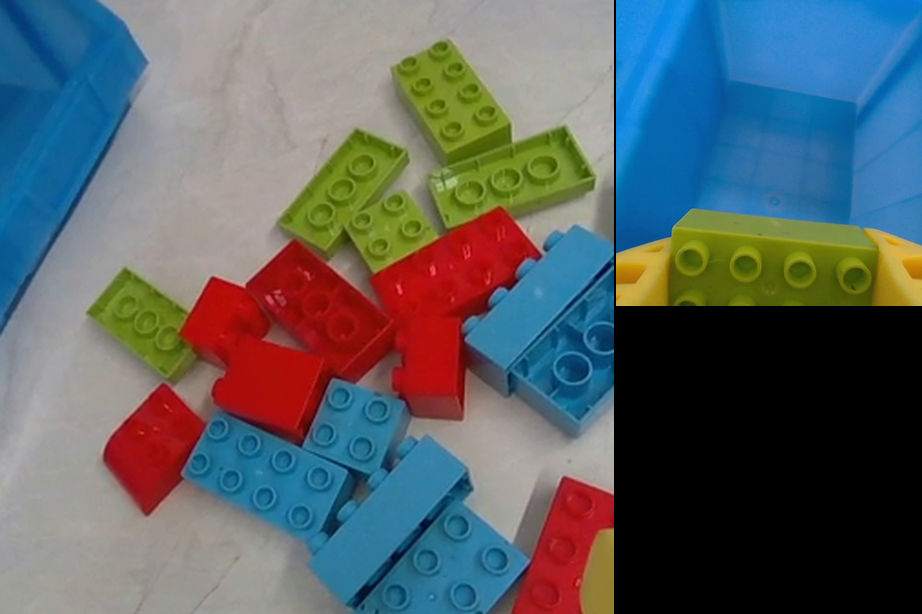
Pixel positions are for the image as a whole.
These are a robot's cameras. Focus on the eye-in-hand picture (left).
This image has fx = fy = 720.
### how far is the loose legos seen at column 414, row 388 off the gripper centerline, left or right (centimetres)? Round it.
Right by 7cm.

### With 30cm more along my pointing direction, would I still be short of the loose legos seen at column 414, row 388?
No.

